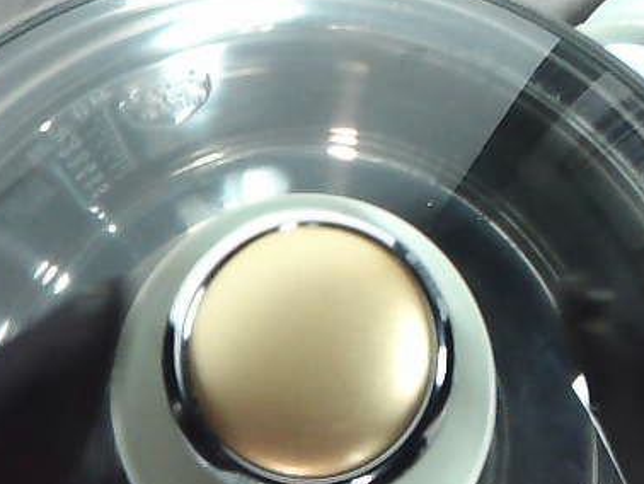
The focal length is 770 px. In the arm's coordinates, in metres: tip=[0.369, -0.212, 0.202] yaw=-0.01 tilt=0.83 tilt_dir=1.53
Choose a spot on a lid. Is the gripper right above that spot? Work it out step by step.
Lid: at (198, 99)
Spot straight below the gripper: (344, 298)
Offset right in the image ≈ -0.039 m
Offset up in the image ≈ 0.073 m
Image right, in the arm's axes = (cos(yaw), sin(yaw)) = (cos(-0.01), sin(-0.01)) = (1.000, -0.010)
Image up, in the arm's axes = (-sin(yaw), cos(yaw)) = (0.010, 1.000)
Move = offset right × image right + offset up × image up = -0.039 × (1.000, -0.010) + 0.073 × (0.010, 1.000) = (-0.038, 0.073) m
Goal = tip + move = (0.369, -0.212) + (-0.038, 0.073) = (0.331, -0.139) m
Length of the move = √((-0.038)² + 0.073²) = 0.082 m
Lined up (within 0.02 m)? 0.082 ≥ 0.02, so no
